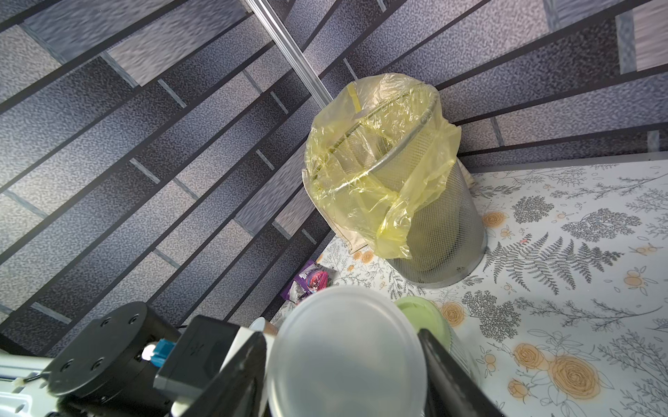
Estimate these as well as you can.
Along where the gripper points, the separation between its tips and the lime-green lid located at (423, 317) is 0.126 m.
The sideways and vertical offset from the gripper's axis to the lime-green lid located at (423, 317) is 0.096 m to the right and 0.133 m down.
